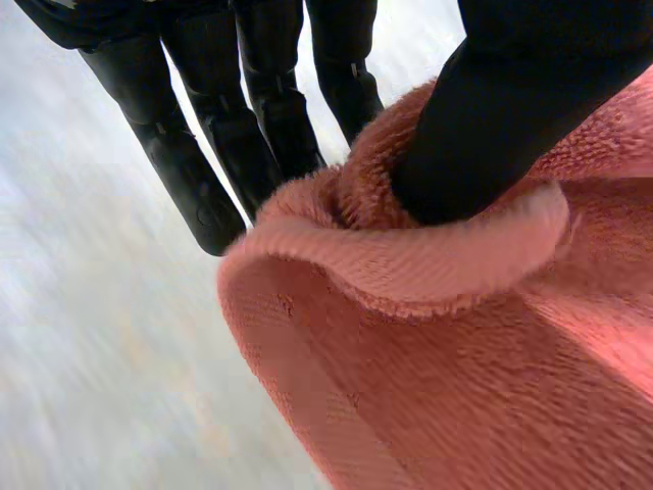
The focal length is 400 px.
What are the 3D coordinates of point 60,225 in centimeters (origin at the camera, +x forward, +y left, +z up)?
(55.5, 37.3, 3.3)

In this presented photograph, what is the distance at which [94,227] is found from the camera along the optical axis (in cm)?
55.6

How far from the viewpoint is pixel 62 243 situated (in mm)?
544

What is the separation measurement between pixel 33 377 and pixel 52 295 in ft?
0.332

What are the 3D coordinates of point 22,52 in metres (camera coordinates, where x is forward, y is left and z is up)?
(0.688, 0.527, 0.339)

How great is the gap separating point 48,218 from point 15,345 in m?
0.176

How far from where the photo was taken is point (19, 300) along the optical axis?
50.9 centimetres

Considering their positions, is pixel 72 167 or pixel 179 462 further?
pixel 72 167

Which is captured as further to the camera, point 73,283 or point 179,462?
point 73,283

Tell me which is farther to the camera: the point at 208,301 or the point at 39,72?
the point at 39,72

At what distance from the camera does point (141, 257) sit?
0.539 meters

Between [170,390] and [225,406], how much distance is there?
0.226 feet

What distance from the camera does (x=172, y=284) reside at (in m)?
0.525

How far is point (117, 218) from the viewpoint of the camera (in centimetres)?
56.2

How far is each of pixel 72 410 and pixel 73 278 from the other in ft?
0.549

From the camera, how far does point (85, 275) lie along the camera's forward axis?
0.526m

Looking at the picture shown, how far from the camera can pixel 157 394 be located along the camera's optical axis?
46.9 cm
